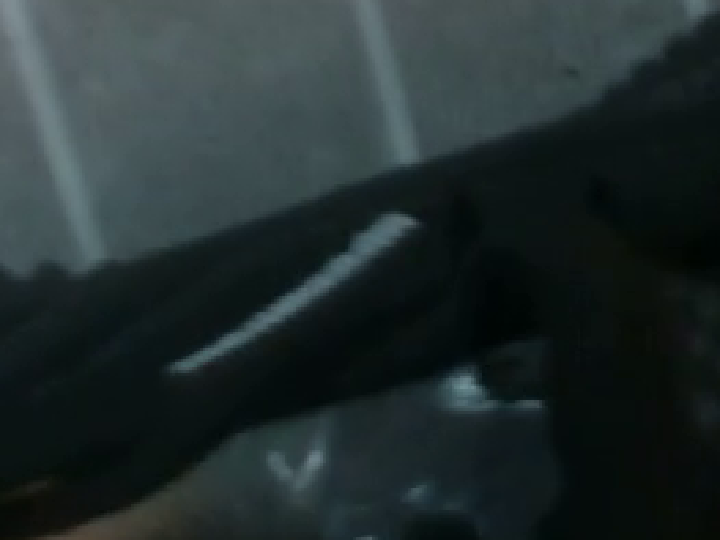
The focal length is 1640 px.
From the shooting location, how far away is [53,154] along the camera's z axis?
186mm

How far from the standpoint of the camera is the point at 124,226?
188 mm

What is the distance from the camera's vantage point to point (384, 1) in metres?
0.19

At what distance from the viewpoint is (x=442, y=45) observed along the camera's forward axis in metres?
0.20

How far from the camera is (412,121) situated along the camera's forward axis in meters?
0.20

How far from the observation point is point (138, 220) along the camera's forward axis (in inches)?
7.43
